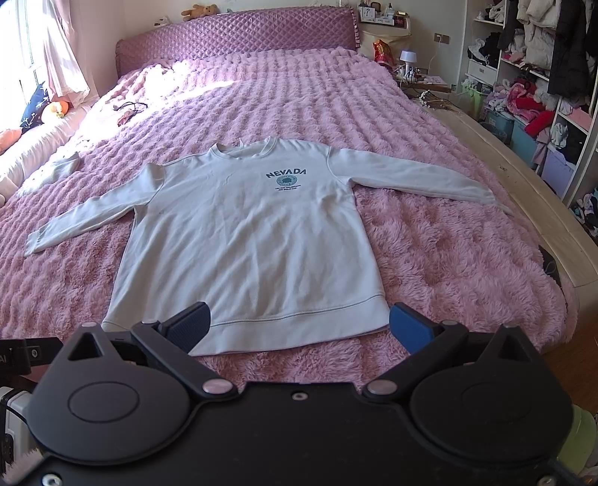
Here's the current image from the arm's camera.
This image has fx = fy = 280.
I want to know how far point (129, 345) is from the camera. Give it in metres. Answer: ~0.076 m.
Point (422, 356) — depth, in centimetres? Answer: ~6.9 cm.
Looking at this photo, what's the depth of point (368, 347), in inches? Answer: ~13.5 in.
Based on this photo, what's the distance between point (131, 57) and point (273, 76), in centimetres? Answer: ~131.0 cm.
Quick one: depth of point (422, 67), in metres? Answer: ~1.989 m.
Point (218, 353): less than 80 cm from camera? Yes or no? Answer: Yes.
